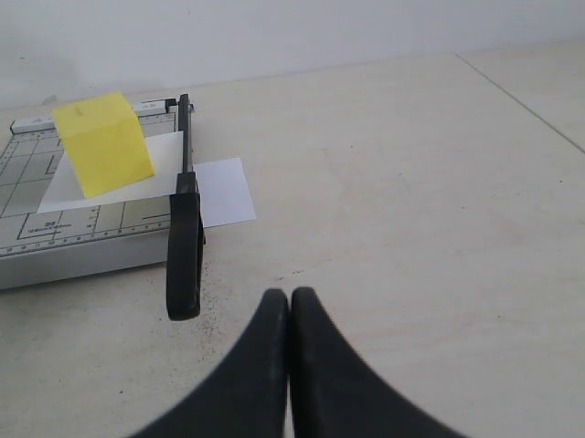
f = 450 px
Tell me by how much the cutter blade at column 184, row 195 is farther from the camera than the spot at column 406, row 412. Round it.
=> about 25 cm
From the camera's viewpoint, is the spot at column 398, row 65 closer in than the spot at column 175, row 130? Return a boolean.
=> false
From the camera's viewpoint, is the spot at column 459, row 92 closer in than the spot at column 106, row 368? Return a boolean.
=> false
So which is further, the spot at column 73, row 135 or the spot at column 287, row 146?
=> the spot at column 287, row 146
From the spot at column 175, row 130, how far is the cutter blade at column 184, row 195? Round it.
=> about 17 cm
